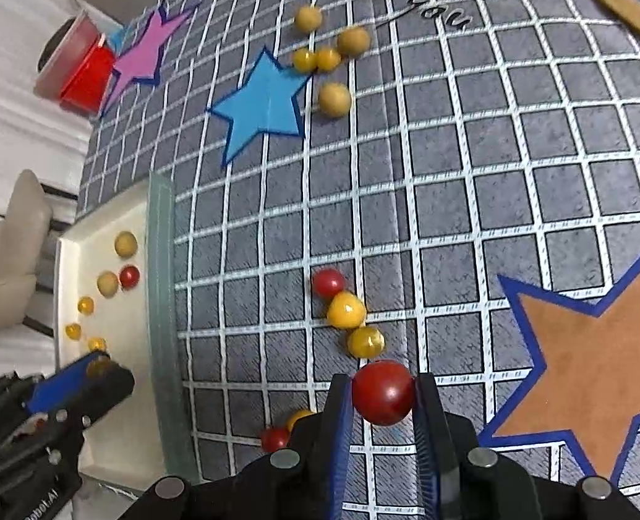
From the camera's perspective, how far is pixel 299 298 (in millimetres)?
268

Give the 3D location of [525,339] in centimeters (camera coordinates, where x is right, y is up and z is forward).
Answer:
(11.8, -4.5, 19.3)

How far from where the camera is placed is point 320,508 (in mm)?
62

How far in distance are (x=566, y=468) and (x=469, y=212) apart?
0.563ft

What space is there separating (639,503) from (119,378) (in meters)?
0.314

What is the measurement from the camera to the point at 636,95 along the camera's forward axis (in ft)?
0.591

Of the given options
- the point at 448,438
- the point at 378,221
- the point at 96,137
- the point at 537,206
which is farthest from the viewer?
the point at 96,137

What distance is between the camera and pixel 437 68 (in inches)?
10.03

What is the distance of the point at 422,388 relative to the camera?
100mm

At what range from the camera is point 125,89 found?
479 millimetres

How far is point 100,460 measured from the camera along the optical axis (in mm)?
351

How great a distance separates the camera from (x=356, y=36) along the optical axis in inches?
10.68

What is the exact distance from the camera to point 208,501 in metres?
0.065

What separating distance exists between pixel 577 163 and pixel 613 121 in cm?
4.7

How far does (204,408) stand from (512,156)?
0.301 metres

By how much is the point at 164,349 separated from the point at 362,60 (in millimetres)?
290

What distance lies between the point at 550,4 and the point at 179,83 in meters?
0.399

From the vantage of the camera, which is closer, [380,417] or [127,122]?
[380,417]

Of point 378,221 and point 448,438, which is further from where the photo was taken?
point 378,221

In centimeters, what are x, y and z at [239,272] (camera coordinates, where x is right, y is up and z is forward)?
(-6.4, -0.9, 29.7)

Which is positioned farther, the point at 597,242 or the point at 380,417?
the point at 597,242

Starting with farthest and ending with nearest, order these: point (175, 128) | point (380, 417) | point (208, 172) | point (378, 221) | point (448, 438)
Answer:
point (175, 128) > point (208, 172) > point (378, 221) > point (380, 417) > point (448, 438)

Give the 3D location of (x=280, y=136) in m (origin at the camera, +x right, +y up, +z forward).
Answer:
(-0.035, 0.103, 0.307)
